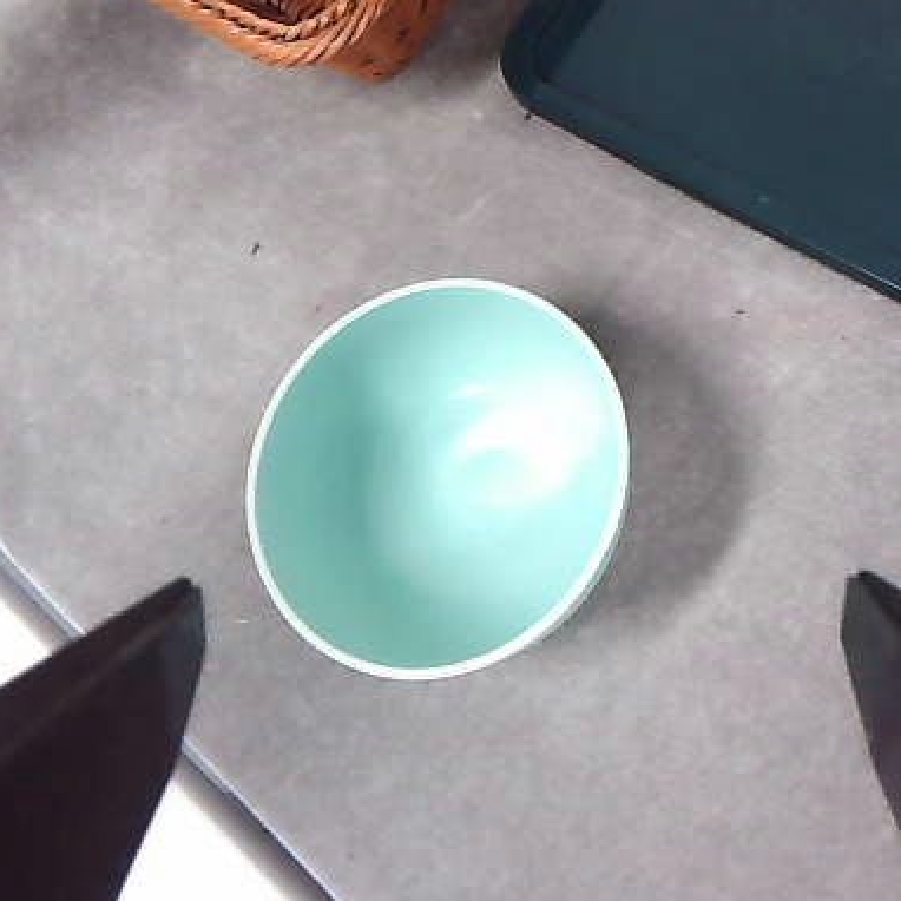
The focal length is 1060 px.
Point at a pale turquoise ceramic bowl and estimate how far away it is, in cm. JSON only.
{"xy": [437, 475], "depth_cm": 36.6}
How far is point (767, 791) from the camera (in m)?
0.304
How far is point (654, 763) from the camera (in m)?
0.317
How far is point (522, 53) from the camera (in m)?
0.416
